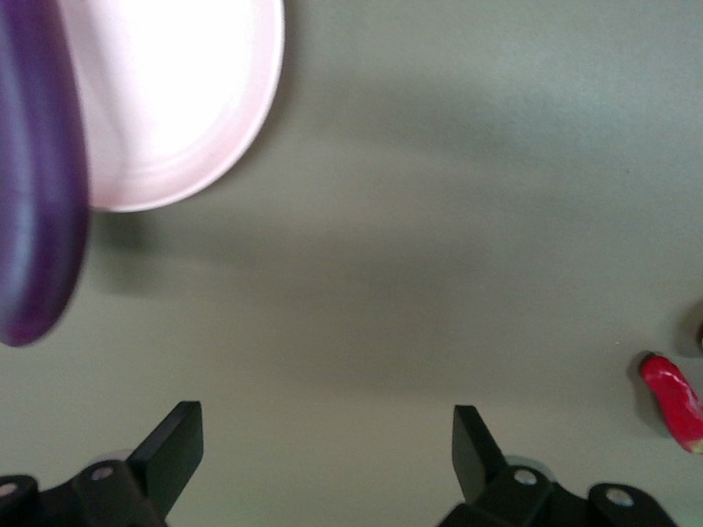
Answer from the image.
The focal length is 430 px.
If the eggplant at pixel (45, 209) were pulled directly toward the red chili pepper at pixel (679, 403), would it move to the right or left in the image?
right
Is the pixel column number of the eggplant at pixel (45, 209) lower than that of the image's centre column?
yes
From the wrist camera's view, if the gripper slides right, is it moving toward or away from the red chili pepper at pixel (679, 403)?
toward
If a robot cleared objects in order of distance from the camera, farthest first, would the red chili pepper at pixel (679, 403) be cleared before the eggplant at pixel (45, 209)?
yes
